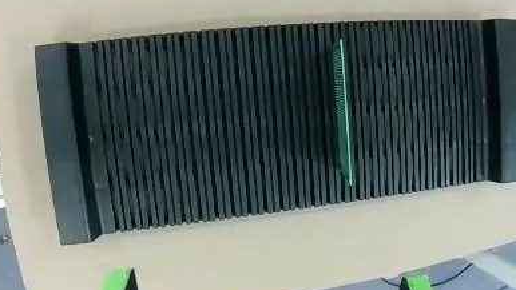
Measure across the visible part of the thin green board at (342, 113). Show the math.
Real size ≈ 12.7 cm
Edge pixels: (338, 40), (346, 182)
Size in pixels = √((346 − 338)² + (182 − 40)²) = 142 px
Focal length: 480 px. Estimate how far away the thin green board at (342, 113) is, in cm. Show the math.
Depth = focal length × real size ÷ size in pixels = 480 × 12.7 ÷ 142 = 42.9 cm
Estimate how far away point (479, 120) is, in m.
0.49
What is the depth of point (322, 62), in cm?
44.8
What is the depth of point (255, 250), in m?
0.48
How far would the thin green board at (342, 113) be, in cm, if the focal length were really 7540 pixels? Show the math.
Depth = focal length × real size ÷ size in pixels = 7540 × 12.7 ÷ 142 = 674.4 cm
